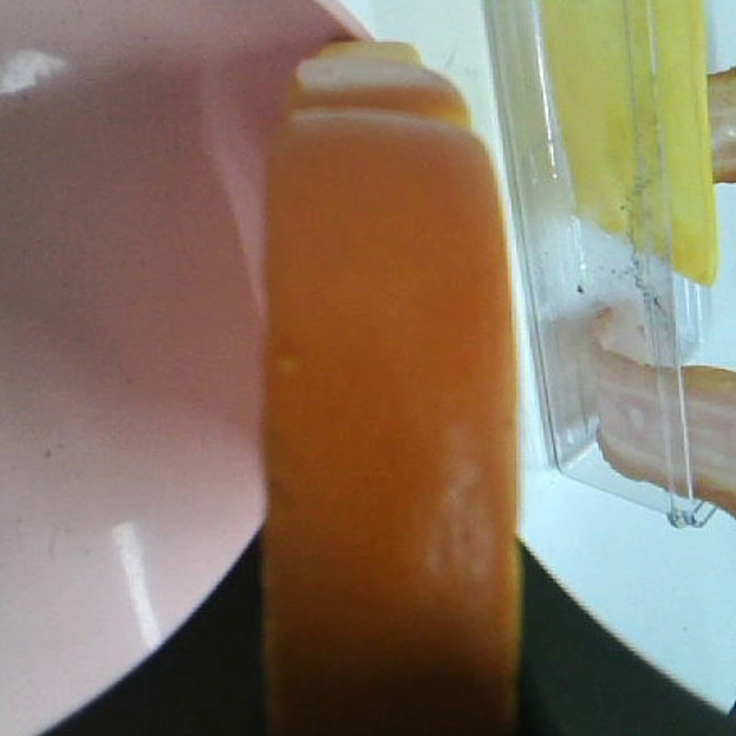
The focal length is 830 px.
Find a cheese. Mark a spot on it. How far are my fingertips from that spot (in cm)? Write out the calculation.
Where the fingertips would meet: at (377, 552), depth ≈ 12.1 cm
Cheese: at (393, 585), depth ≈ 6.5 cm
Ahead = object depth - fingertip depth = 6.5 - 12.1 = -5.6 cm
Right of the fingertips ≈ 0.1 cm
Down from the fingertips ≈ -1.2 cm
Distance = sqrt(ahead^2 + right^2 + down^2) = sqrt((-5.6)^2 + 0.1^2 + (-1.2)^2) = 5.7 cm
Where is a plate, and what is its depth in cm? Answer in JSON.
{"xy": [57, 129], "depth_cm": 14.8}
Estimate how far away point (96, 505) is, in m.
0.160
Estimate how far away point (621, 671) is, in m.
0.074
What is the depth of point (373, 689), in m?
0.065
